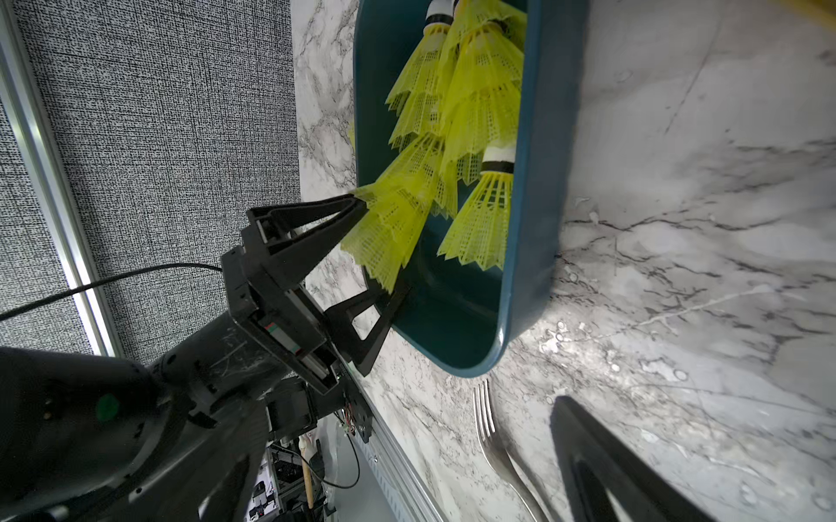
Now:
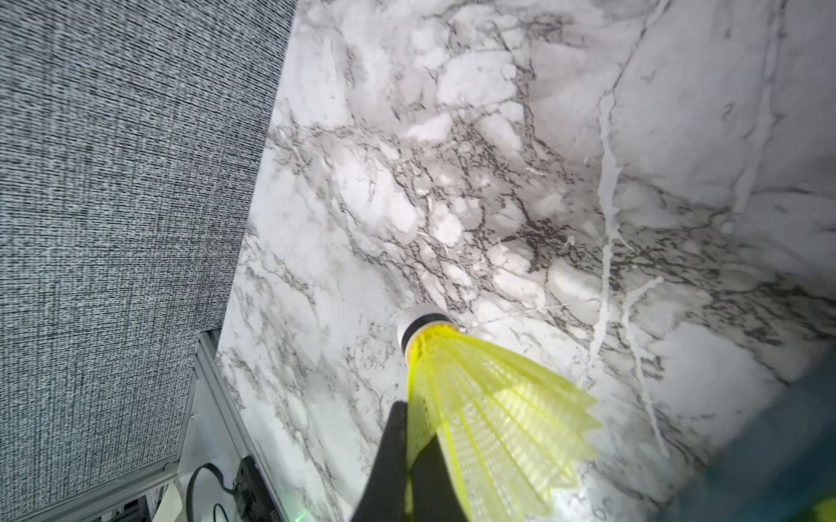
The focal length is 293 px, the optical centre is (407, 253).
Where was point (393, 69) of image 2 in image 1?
[328, 78]
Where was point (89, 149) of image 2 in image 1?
[220, 183]
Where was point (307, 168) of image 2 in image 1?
[314, 153]
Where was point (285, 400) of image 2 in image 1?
[334, 295]
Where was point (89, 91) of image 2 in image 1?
[214, 152]
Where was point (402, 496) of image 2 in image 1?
on the gripper
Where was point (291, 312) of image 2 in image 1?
hidden
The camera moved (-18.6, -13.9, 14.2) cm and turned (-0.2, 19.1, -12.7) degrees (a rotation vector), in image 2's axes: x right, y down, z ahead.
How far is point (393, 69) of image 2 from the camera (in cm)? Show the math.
Same point in image 1: (328, 78)
Lens distortion: small, but non-square pixels can throw off triangulation
Estimated depth ≈ 24.2 cm
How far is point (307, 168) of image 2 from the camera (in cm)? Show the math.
Same point in image 1: (314, 153)
Lens distortion: small
Corrected for the turn = (314, 153) rotated by (0.2, -19.1, 12.7) degrees = (221, 102)
Parallax in x = 221 - 307 = -86 px
Pixels from centre = 221 - 407 = -186 px
Depth = (focal length · move right - pixels from centre · move ahead) / parallax = (293 · (-18.6) - (-186) · 14.2) / (-86) = (-5449.8 - (-2641.2)) / (-86) = -2808.6 / (-86) = 32.7 cm
